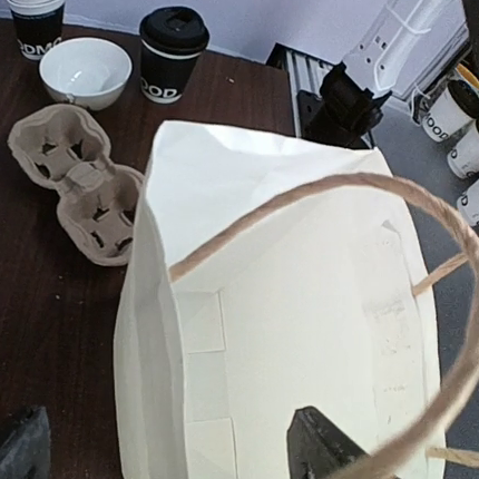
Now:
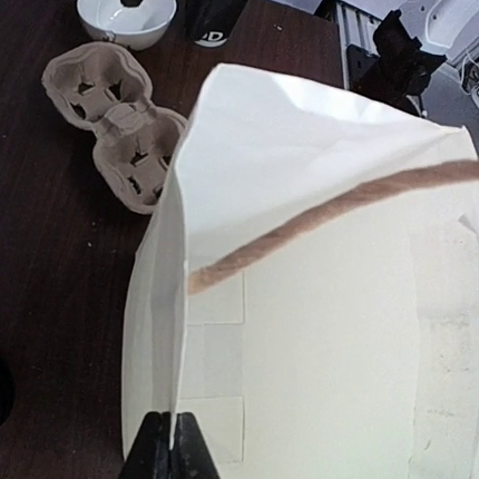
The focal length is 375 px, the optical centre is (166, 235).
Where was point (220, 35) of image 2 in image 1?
[174, 91]
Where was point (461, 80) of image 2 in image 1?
[412, 113]
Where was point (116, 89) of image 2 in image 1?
[77, 149]
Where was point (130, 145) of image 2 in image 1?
[92, 201]
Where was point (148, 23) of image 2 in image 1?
[106, 84]
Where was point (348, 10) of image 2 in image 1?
[297, 57]
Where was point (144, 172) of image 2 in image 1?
[106, 226]
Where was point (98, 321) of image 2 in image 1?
[69, 368]
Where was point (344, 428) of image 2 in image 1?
hidden
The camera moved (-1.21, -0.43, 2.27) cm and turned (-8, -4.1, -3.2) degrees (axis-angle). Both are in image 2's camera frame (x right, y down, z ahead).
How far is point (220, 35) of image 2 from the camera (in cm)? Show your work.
In image 1: (174, 91)
Lens distortion: too large to triangulate
Estimated depth ≈ 43.0 cm
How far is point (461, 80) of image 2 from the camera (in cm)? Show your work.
In image 1: (412, 113)
Lens distortion: too large to triangulate
Estimated depth ≈ 52.6 cm
